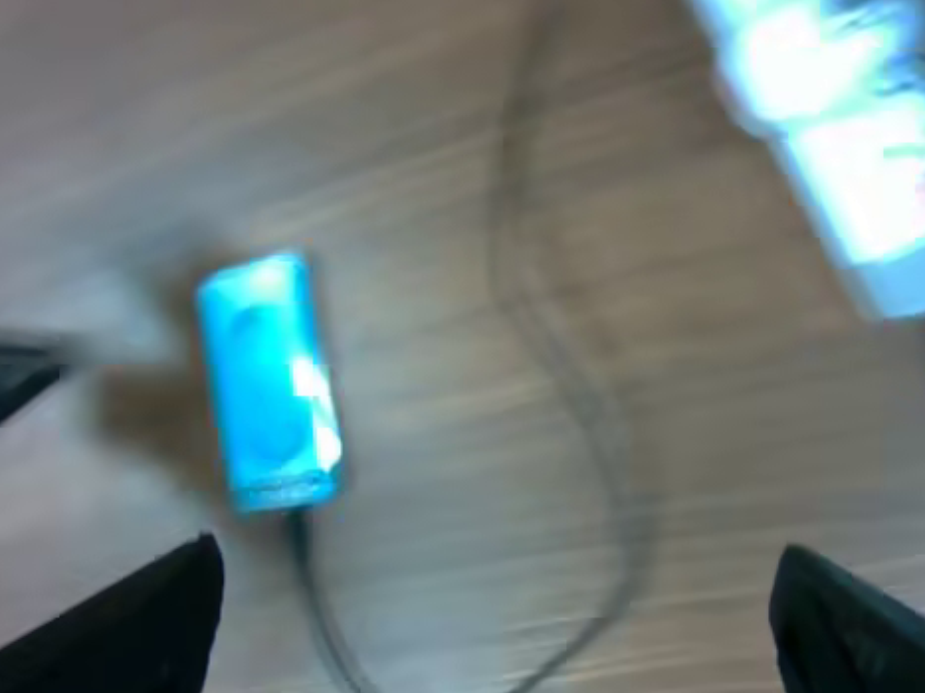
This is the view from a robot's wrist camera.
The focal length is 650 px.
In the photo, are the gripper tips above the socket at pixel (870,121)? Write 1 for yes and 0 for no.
0.
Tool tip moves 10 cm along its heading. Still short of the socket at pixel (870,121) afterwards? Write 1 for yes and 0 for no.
1
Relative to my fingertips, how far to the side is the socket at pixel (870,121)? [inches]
I'd say 7 in right.
